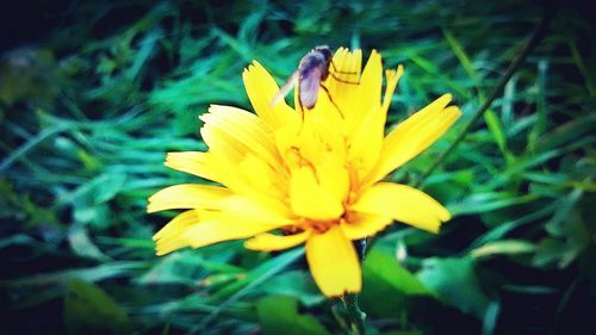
The direct distance between the yellow petal @ column 224, row 231 and the flower petal @ column 403, row 205 works out to 0.018 meters.
Along the camera's viewing axis, the green leaf @ column 455, row 284 is 0.121 meters out.
